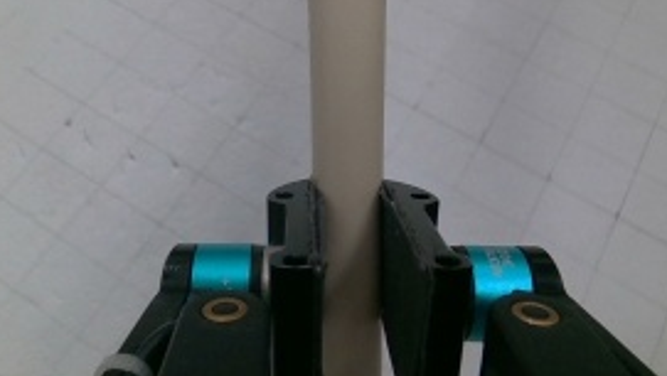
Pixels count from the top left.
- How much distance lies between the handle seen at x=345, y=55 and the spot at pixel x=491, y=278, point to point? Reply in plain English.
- Around 1.7 inches.
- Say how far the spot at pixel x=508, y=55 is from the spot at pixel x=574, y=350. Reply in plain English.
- Best guess: 5.9 inches.
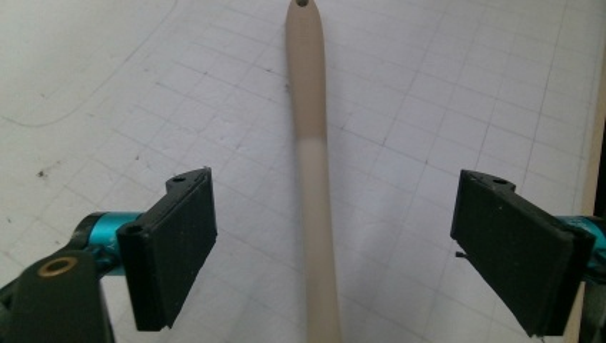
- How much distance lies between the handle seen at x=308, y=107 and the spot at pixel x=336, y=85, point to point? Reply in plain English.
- Around 1.1 inches.
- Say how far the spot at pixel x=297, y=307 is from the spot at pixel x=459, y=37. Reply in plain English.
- Best guess: 7.6 inches.
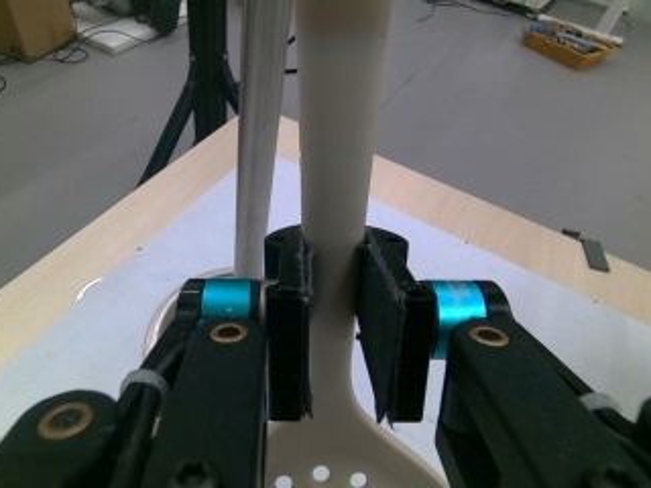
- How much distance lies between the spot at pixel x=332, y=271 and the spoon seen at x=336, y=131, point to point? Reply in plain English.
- Around 1.3 inches.
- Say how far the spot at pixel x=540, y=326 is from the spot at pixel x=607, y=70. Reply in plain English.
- Best guess: 104.5 inches.
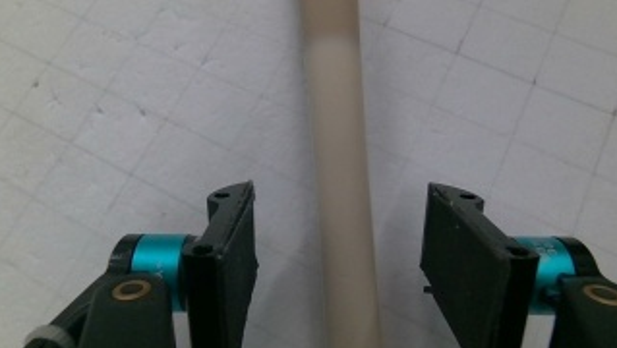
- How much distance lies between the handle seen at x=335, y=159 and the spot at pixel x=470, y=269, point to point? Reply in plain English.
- Around 2.1 inches.
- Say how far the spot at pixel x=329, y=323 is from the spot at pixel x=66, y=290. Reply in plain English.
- Best guess: 2.9 inches.
